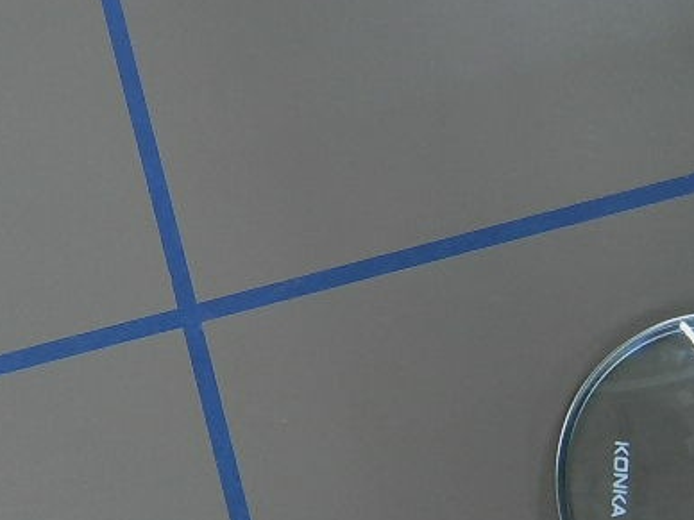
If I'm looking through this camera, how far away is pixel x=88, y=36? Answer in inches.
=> approx. 17.6 inches
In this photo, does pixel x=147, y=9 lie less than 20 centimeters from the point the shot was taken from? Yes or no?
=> no
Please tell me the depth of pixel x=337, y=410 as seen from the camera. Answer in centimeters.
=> approx. 42.6 centimeters
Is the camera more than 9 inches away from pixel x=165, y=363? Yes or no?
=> yes
